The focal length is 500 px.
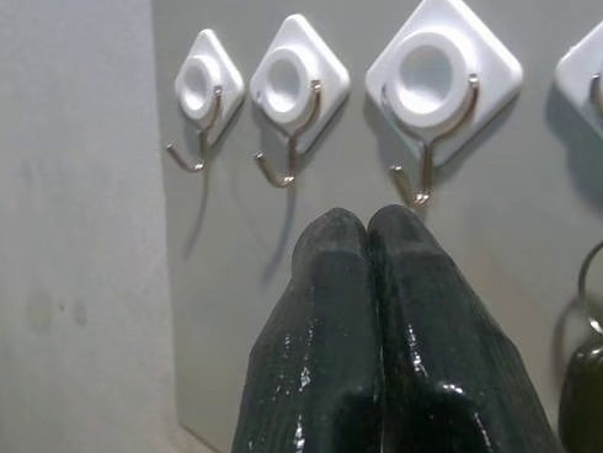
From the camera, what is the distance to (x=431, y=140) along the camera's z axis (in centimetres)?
14.0

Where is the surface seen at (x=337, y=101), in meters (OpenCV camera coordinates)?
(0.012, -0.042, 0.162)

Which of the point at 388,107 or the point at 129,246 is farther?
the point at 129,246

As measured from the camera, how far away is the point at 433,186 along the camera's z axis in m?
0.142

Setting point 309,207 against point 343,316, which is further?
point 309,207

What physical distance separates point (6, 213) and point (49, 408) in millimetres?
184

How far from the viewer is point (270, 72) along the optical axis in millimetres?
180

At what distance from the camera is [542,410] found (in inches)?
2.42

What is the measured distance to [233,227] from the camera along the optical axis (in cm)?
21.7

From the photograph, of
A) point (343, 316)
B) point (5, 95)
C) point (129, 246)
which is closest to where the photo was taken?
point (343, 316)

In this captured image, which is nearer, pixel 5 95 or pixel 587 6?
pixel 587 6

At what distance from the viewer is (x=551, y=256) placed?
12.2 cm

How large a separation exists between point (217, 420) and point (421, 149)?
0.180 meters

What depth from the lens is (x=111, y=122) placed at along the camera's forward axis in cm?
29.1

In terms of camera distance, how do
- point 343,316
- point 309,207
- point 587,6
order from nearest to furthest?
point 343,316 → point 587,6 → point 309,207

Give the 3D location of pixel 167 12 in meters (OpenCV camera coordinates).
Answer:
(-0.063, -0.101, 0.229)

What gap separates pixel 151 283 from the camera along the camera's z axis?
0.934 feet

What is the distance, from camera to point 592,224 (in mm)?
113

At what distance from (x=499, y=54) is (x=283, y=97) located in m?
0.081

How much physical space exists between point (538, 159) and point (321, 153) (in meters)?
0.074

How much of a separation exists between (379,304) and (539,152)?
7.5 centimetres

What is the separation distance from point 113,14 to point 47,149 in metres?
0.146

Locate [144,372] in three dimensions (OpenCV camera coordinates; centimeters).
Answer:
(-9.6, 8.9, 30.8)
